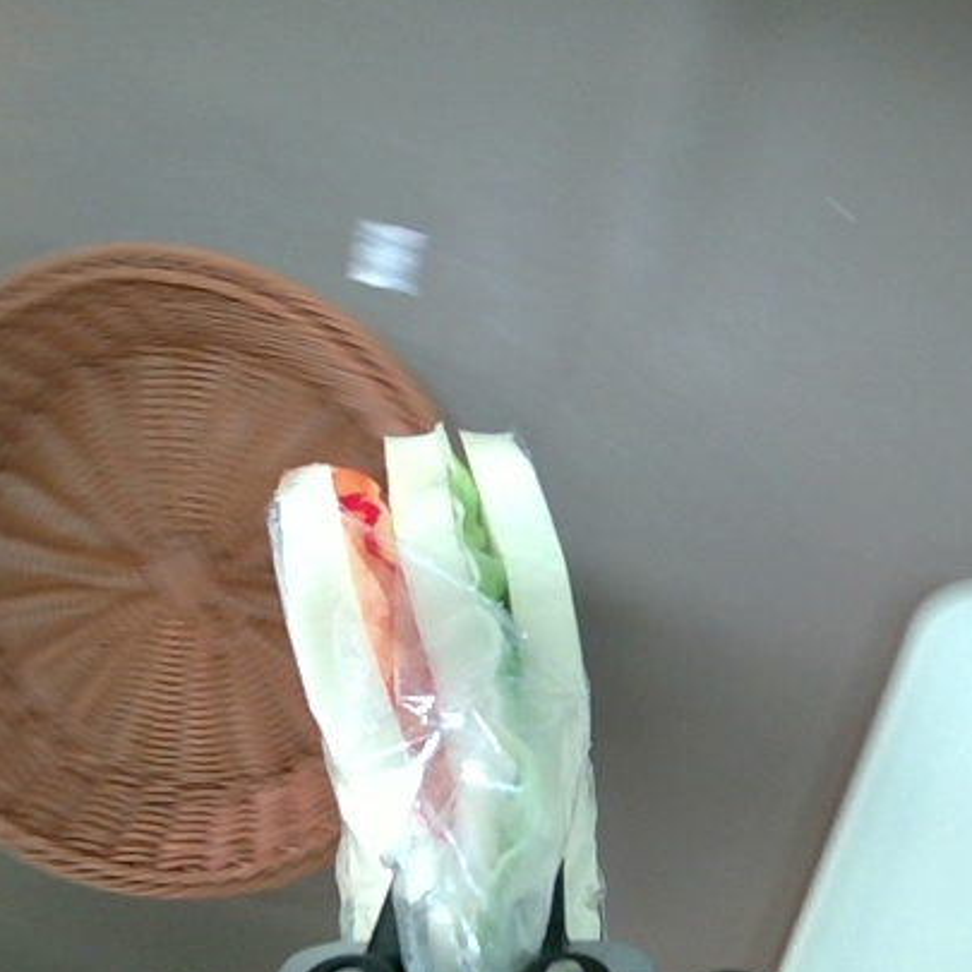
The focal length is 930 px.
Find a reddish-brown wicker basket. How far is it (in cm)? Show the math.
Location: (78, 447)
Edge pixels: (42, 864), (188, 250)
Size in pixels = sqrt((188 - 42)**2 + (864 - 250)**2) = 631 px
True size ~ 28.8 cm
Depth = focal length * true size / size in pixels = 930 * 28.8 / 631 = 42.4 cm
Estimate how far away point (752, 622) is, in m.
0.46
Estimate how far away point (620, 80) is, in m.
0.43
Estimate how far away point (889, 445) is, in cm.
44.9
